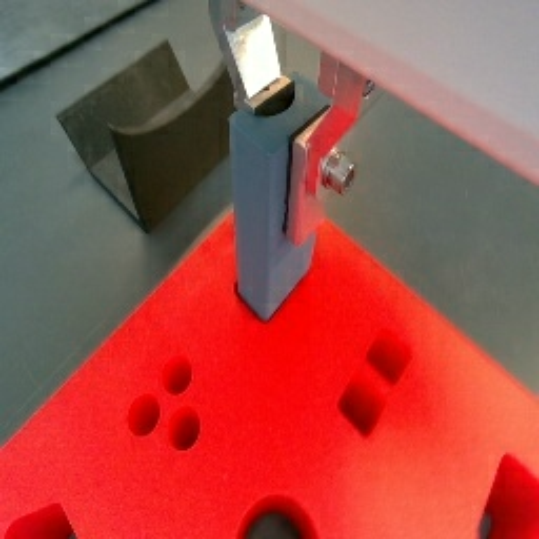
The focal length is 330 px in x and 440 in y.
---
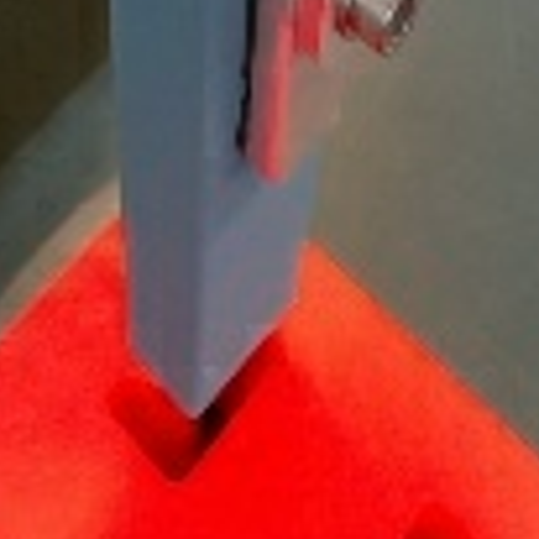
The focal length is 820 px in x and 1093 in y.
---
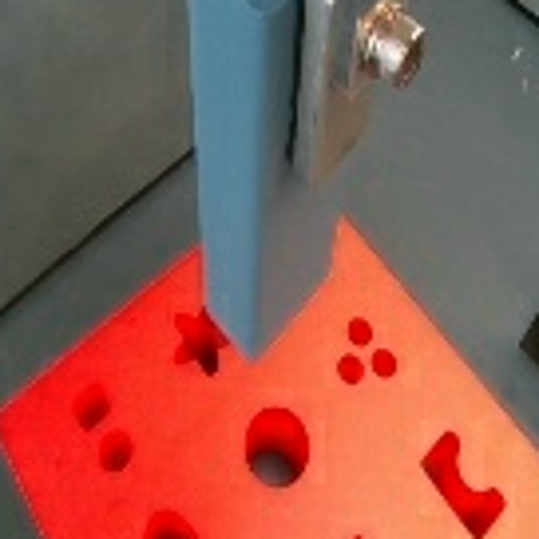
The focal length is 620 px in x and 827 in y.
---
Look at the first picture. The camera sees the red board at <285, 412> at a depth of 6 in.
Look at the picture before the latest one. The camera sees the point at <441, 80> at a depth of 13 in.
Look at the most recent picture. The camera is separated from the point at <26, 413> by 13 in.
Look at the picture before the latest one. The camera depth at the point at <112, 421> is 8 in.
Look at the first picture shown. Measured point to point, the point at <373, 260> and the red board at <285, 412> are 3 in apart.
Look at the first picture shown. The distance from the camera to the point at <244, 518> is 5 in.
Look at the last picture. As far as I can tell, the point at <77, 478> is 13 in from the camera.
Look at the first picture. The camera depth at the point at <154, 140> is 9 in.
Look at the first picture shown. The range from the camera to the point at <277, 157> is 5 in.
